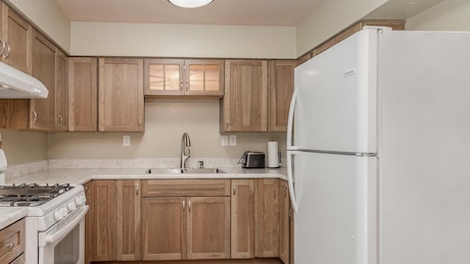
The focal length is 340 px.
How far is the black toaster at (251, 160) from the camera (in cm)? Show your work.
Opposite edges: (238, 161), (265, 161)
Actual size ≈ 28.5 cm
Size in the image = 265 - 238 = 27 px
Distance from the camera = focal length · actual size / size in the image = 340 · 28.5 / 27 = 358.9 cm
